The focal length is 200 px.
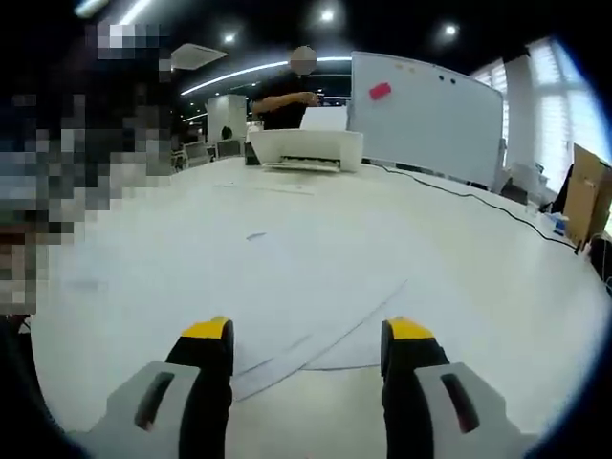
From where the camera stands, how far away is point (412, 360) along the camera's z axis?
6.2cm

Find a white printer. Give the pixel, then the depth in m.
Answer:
[306, 148], 0.703 m

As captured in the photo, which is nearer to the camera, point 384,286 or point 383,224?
point 384,286

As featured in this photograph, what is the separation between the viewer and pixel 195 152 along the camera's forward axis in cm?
307.5

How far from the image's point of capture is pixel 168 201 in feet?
1.344

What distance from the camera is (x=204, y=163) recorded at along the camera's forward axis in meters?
3.193

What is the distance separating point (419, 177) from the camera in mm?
714

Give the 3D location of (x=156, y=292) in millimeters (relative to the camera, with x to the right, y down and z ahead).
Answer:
(-149, 59, 152)

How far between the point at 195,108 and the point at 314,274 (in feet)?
18.935

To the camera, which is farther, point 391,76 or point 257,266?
point 391,76

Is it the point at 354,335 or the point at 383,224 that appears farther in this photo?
the point at 383,224

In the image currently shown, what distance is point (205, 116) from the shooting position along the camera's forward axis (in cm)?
417.4

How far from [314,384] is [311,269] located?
0.117 m

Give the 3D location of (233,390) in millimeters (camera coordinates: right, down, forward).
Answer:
(-44, 95, 87)

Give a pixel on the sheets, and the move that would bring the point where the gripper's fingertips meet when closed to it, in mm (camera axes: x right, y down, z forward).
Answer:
(316, 330), offset (-5, 16, 6)

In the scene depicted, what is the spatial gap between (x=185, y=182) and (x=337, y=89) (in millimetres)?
5553

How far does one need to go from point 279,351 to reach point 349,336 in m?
0.050

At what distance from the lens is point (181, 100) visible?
358.9 cm

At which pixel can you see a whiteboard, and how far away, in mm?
[431, 110], 714 mm

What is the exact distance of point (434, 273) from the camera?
18.6 cm
